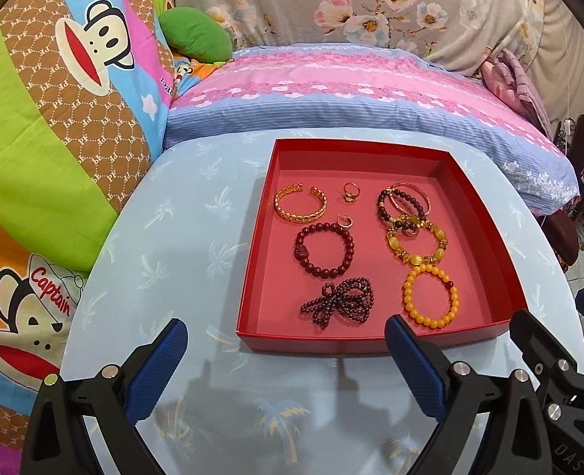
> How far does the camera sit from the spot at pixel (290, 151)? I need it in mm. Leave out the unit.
310
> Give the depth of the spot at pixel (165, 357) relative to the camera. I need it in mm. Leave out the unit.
77
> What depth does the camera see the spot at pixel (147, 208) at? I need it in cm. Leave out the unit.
30.6
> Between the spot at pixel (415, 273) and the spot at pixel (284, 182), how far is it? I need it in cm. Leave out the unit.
19.3
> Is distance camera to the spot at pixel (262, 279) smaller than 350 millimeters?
yes
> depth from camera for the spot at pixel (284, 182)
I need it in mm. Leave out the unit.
314
